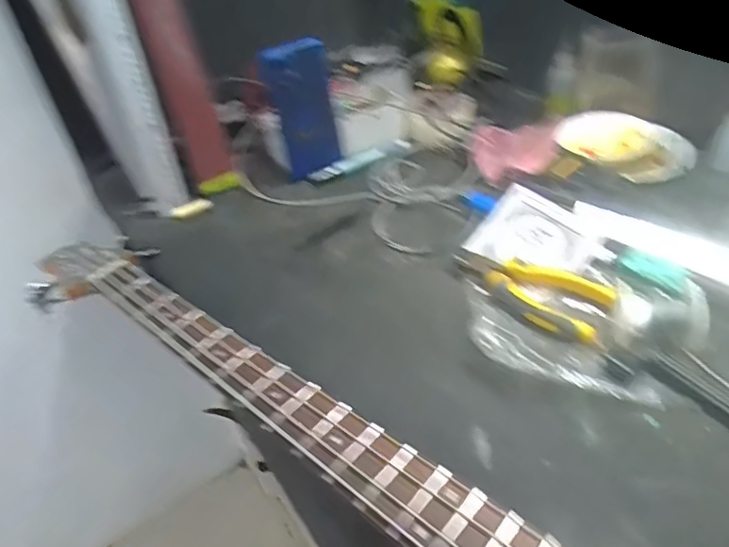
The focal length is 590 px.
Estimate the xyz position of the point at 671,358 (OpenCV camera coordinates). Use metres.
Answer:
(0.238, 0.066, 0.456)

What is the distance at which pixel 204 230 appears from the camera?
0.723 meters

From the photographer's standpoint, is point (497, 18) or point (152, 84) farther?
point (497, 18)

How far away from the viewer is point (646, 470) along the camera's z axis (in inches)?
15.77

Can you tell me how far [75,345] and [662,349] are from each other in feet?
3.336

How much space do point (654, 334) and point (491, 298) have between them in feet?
0.450

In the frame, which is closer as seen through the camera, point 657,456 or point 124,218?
point 657,456

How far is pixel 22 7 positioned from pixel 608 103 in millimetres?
711

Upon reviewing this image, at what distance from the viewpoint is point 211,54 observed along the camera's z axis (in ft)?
2.504

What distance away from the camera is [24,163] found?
3.279 ft

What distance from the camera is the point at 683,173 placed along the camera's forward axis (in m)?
0.620

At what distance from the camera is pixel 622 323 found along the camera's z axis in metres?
0.467

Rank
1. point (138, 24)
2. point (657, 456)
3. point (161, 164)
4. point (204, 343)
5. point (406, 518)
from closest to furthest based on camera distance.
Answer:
point (406, 518), point (657, 456), point (204, 343), point (138, 24), point (161, 164)

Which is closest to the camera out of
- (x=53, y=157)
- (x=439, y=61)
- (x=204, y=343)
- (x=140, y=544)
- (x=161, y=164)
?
(x=204, y=343)

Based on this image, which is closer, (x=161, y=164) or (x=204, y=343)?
(x=204, y=343)

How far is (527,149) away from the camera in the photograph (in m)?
0.672

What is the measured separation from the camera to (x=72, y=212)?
1.205 m

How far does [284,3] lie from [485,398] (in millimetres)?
642

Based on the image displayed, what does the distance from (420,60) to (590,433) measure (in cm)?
58.8

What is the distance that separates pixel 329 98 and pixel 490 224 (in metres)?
0.272

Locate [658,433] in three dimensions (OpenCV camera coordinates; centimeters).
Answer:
(21.0, 11.4, 42.0)

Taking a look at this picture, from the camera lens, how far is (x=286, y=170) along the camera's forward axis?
766 mm

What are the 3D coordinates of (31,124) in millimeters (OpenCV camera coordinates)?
(-540, -243, 954)
